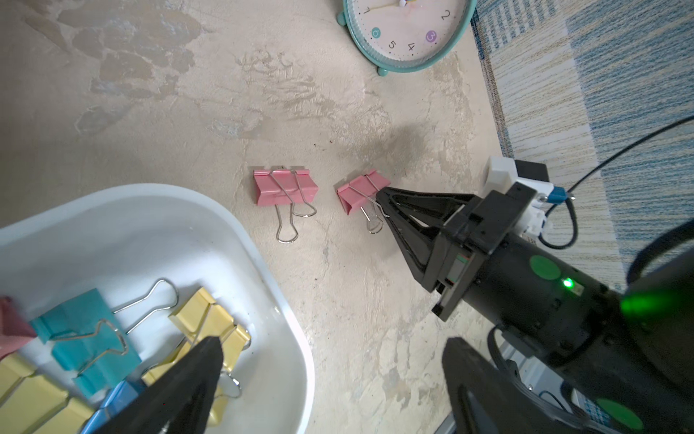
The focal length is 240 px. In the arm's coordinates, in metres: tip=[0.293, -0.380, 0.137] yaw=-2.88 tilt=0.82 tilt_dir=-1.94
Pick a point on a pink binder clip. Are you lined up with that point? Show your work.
Pink binder clip: pixel (356, 188)
Where the gripper would land if lowered vertically: (284, 317)
Offset right in the image: about 0.092 m
Offset up in the image: about 0.095 m
Image right, in the arm's axes = (cos(yaw), sin(yaw)) = (cos(-2.88), sin(-2.88)) = (-0.966, -0.259)
Image up, in the arm's axes = (-sin(yaw), cos(yaw)) = (0.259, -0.966)
Move = offset right * image right + offset up * image up = 0.092 * (-0.966, -0.259) + 0.095 * (0.259, -0.966) = (-0.064, -0.116) m
Goal = tip + move = (0.293, -0.380) + (-0.064, -0.116) = (0.229, -0.496) m
Length of the move = sqrt((-0.064)^2 + (-0.116)^2) = 0.132 m
Lined up (within 0.02 m)? 0.132 >= 0.02, so no
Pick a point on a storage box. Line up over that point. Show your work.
Storage box: pixel (277, 301)
Where the gripper would land if lowered vertically: (284, 317)
Offset right in the image: about -0.005 m
Offset up in the image: about 0.009 m
Image right, in the arm's axes = (cos(yaw), sin(yaw)) = (cos(-2.88), sin(-2.88)) = (-0.966, -0.259)
Image up, in the arm's axes = (-sin(yaw), cos(yaw)) = (0.259, -0.966)
Move = offset right * image right + offset up * image up = -0.005 * (-0.966, -0.259) + 0.009 * (0.259, -0.966) = (0.007, -0.007) m
Goal = tip + move = (0.293, -0.380) + (0.007, -0.007) = (0.300, -0.387) m
Length of the move = sqrt(0.007^2 + (-0.007)^2) = 0.010 m
Lined up already (within 0.02 m)? 0.010 < 0.02, so yes
